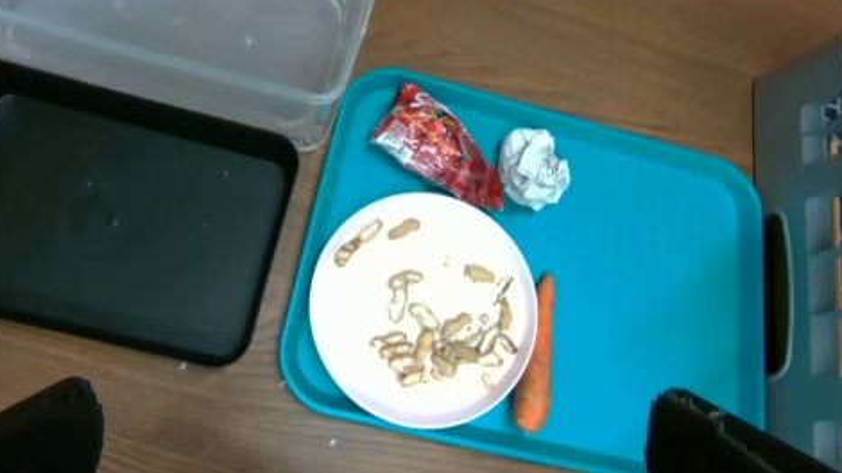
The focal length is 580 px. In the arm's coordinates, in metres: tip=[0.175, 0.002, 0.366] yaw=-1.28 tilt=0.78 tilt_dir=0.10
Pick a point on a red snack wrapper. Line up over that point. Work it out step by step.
Red snack wrapper: pixel (420, 133)
Spot straight below the gripper: (283, 392)
Gap right in the picture ≈ 0.105 m
Gap up in the picture ≈ 0.217 m
Picture right, in the arm's axes = (cos(yaw), sin(yaw)) = (cos(-1.28), sin(-1.28)) = (0.287, -0.958)
Picture up, in the arm's axes = (-sin(yaw), cos(yaw)) = (0.958, 0.287)
Move = gap right × picture right + gap up × picture up = 0.105 × (0.287, -0.958) + 0.217 × (0.958, 0.287) = (0.238, -0.038) m
Goal = tip + move = (0.175, 0.002) + (0.238, -0.038) = (0.413, -0.036) m
Length of the move = √(0.238² + (-0.038)²) = 0.241 m
Lined up already (within 0.02 m)? 0.241 ≥ 0.02, so no
